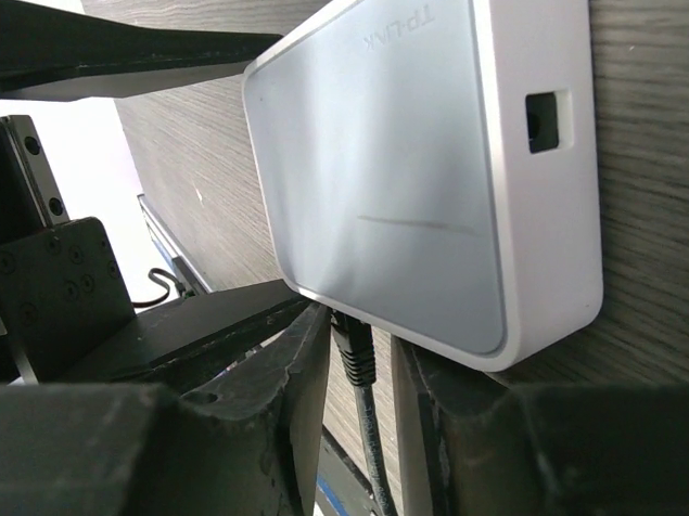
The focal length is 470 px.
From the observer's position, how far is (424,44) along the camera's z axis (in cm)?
7.2

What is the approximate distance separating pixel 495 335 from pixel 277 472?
0.040 meters

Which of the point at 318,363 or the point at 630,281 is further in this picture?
the point at 318,363

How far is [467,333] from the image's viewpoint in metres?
0.081

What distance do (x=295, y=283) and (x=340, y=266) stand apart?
33mm

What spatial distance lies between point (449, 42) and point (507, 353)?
0.161 ft

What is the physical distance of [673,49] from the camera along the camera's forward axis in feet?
0.204

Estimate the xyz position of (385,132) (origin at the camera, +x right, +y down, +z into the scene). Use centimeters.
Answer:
(0.8, -2.3, 8.7)

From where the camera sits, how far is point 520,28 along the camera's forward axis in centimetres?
6.3

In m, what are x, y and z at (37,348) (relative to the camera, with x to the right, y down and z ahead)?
(-0.084, 0.025, 0.132)

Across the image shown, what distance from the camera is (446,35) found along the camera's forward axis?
6.7 centimetres

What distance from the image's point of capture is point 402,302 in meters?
0.097

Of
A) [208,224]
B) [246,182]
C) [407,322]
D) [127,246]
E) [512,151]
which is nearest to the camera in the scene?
[512,151]

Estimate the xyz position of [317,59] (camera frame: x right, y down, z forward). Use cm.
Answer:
(-0.6, -4.2, 10.0)

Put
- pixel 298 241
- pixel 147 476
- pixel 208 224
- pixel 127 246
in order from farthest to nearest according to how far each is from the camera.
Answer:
1. pixel 127 246
2. pixel 208 224
3. pixel 298 241
4. pixel 147 476

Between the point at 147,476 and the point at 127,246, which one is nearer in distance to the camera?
the point at 147,476

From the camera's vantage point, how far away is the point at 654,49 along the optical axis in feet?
0.211

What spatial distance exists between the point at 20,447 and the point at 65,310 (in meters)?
0.126

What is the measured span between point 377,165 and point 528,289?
3.8cm

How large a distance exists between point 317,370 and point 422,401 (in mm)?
43

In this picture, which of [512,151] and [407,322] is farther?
[407,322]

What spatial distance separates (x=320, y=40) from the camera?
97 millimetres

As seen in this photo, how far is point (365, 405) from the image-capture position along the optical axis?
14.9cm
